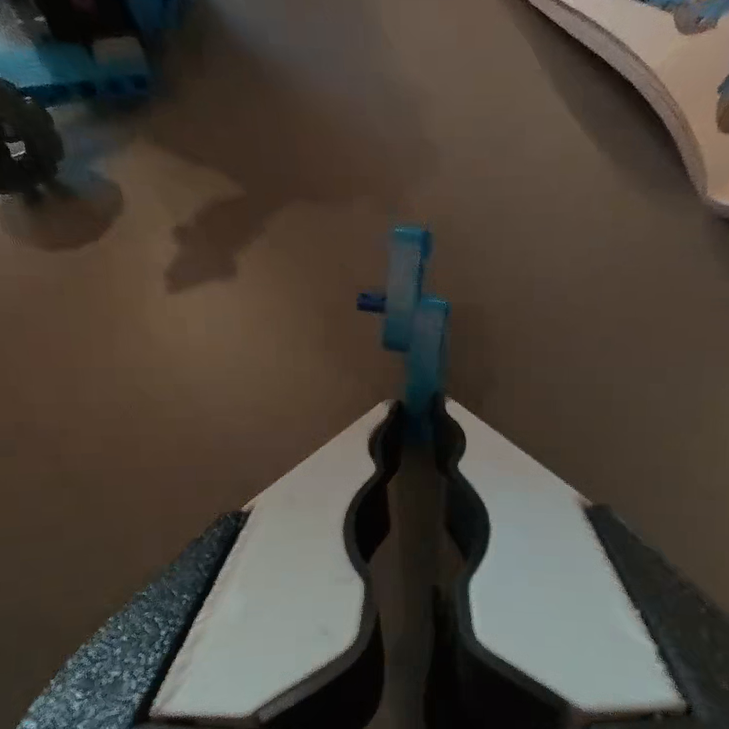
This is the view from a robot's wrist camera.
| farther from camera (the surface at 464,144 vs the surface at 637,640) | the surface at 464,144 |
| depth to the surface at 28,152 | 197 millimeters |
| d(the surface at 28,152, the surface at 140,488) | 113 millimeters |
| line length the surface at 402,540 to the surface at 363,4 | 187 millimeters |
